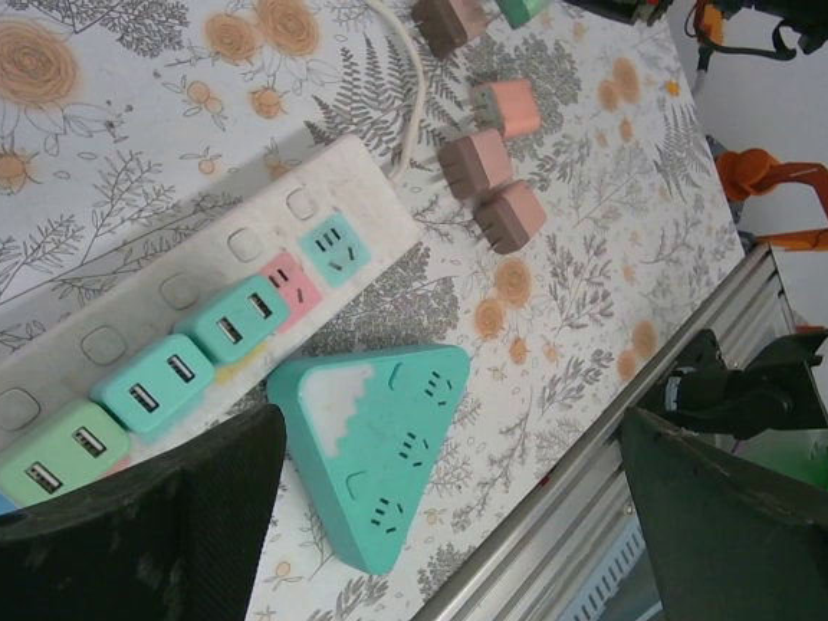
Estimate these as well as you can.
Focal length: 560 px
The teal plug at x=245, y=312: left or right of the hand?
left

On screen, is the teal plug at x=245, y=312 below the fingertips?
no

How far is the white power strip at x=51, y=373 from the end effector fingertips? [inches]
7.6

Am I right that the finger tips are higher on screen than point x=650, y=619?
yes

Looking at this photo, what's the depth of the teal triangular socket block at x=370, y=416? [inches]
12.6

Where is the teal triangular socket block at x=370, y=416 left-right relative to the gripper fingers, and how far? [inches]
left: 1.8

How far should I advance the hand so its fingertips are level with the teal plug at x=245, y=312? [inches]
3.4

